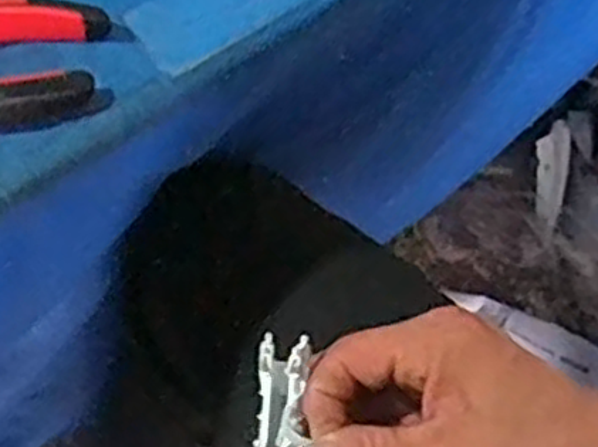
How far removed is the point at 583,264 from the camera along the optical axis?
1.009 metres

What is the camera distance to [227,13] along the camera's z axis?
0.417 meters

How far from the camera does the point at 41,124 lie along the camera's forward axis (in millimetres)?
370

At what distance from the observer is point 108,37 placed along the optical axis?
39.9 cm

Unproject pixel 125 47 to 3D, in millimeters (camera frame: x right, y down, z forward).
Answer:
(-76, -76, 398)

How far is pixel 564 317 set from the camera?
1.062 metres

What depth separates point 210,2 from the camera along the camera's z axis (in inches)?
16.60

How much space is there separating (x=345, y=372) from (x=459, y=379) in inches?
1.77

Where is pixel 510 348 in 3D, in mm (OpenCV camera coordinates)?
(75, 46, 341)

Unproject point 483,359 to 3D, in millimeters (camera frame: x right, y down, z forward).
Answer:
(65, 50, 338)

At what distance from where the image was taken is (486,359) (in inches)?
13.30

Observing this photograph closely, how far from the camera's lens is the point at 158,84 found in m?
0.392

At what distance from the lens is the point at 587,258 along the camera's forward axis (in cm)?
100.2
